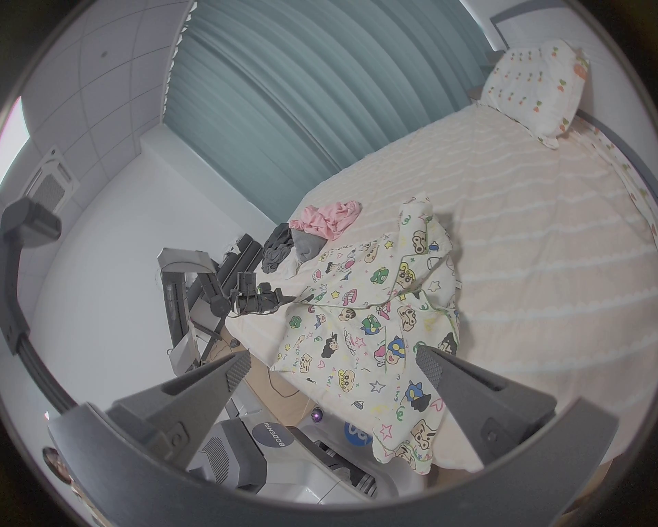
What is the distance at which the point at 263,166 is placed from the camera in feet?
6.630

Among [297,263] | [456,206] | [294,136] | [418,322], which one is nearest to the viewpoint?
[418,322]

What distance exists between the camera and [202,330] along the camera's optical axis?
2172 millimetres

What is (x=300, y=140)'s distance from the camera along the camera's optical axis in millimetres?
1578

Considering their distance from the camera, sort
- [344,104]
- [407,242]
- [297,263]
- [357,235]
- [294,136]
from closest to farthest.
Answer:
[407,242] → [357,235] → [297,263] → [344,104] → [294,136]

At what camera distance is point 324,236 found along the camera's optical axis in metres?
0.730

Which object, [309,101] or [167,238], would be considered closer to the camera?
[309,101]

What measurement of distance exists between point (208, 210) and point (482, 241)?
10.390 ft

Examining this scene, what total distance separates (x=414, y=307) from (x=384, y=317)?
0.083 meters

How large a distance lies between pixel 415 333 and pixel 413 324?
0.63 inches

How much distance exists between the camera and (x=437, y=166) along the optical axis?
0.531 m

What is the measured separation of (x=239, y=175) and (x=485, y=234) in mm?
2846

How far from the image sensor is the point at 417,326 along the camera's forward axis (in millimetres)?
257

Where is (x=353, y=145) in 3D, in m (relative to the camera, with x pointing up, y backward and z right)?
(1.101, -1.459, 0.229)

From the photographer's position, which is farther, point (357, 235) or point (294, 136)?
point (294, 136)

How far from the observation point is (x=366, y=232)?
0.589 m

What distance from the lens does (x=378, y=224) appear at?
0.570m

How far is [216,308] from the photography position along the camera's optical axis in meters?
0.423

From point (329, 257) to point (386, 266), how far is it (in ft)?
0.871

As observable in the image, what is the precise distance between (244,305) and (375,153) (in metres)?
1.244

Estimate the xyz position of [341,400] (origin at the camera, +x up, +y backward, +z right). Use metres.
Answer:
(-0.265, -0.293, 0.025)

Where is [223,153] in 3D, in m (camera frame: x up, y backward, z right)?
(1.522, -1.987, -1.462)
